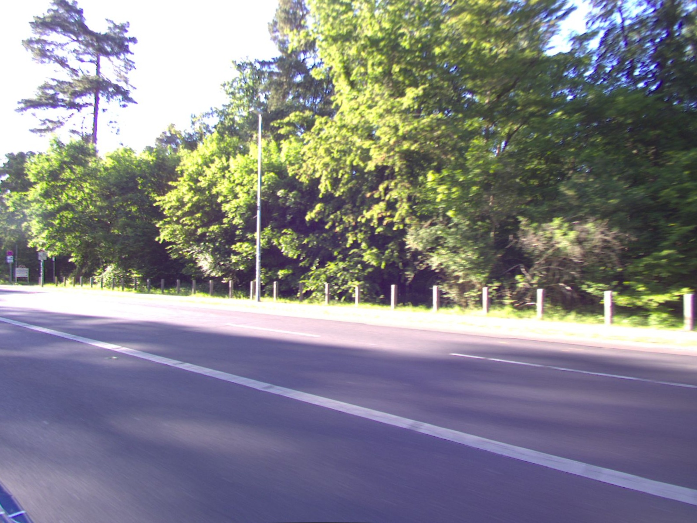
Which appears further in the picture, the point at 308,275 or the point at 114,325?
the point at 308,275

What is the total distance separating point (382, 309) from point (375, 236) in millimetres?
4603

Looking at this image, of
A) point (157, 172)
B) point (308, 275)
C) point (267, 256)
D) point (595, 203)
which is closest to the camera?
point (595, 203)

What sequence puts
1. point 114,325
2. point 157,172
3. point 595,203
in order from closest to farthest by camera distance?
point 114,325 < point 595,203 < point 157,172

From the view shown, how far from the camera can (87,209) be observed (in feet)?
111

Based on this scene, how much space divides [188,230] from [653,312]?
69.8 ft

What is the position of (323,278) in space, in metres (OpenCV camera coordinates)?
(-1.10, 0.72, 18.92)

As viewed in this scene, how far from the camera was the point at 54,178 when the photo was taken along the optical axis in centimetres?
3070

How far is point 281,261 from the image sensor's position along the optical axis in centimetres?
2212

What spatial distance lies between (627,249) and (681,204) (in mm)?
1853

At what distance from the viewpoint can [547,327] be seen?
11341 millimetres

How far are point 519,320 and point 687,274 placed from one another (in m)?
4.92

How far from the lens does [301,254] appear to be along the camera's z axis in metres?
20.2

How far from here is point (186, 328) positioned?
34.0 ft

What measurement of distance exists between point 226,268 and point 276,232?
15.0 ft

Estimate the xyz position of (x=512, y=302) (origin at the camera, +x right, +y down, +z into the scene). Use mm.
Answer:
(5744, 1384, 15587)

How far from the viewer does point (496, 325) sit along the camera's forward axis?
11409mm

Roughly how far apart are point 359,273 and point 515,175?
6820 mm

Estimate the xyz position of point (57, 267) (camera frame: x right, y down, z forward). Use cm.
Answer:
(-3205, 63, 4618)

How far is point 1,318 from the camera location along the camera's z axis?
12.9m

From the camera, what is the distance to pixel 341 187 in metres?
20.0

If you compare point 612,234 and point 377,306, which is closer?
point 612,234

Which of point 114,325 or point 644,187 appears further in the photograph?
point 644,187
